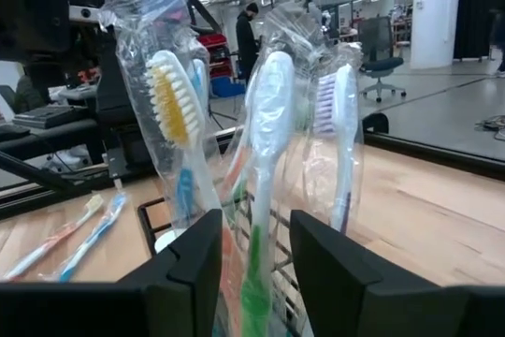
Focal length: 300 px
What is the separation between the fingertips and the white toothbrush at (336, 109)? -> Looks like 58mm.
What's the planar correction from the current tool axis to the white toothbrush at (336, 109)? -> Move 35mm right and 35mm up.
